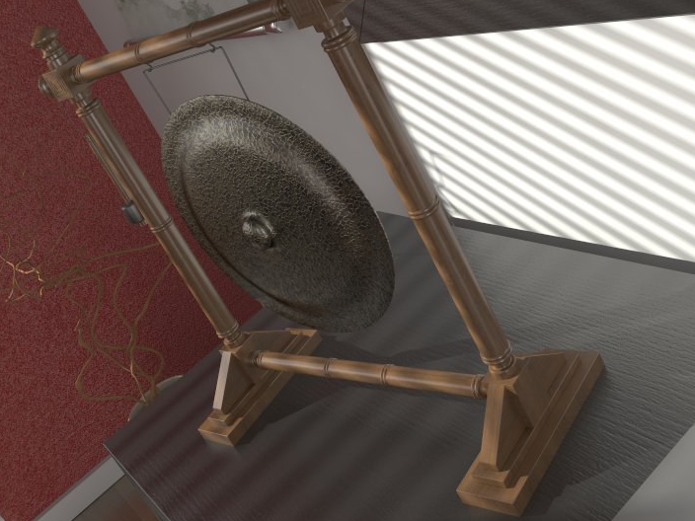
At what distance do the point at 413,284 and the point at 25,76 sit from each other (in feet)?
4.17

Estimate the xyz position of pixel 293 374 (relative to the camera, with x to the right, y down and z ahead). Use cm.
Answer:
(-7, 14, 108)

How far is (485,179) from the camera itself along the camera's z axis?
1.18 meters

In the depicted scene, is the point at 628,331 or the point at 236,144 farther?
the point at 628,331

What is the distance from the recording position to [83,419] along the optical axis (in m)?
2.18

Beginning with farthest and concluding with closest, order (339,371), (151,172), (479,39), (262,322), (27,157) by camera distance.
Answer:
(151,172) > (27,157) > (262,322) > (479,39) > (339,371)

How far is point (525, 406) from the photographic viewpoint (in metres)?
0.78

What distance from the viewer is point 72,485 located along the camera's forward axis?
2194mm

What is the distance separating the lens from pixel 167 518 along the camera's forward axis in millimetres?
967

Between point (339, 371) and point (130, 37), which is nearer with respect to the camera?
point (339, 371)

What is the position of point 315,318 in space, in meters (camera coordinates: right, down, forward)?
(-0.03, 0.06, 0.91)

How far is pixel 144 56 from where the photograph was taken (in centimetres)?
78

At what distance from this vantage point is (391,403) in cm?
95

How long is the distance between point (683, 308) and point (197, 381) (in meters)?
0.62

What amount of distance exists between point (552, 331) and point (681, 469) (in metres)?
0.23

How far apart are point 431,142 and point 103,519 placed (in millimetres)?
1403

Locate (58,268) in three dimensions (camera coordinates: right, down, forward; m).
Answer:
(-0.70, 0.02, 2.09)

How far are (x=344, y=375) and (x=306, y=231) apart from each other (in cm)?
21

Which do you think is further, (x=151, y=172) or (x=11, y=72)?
(x=151, y=172)

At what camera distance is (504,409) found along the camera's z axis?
772 mm

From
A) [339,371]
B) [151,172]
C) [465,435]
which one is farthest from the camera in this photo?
[151,172]

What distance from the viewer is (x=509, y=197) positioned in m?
1.16

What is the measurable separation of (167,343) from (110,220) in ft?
1.20
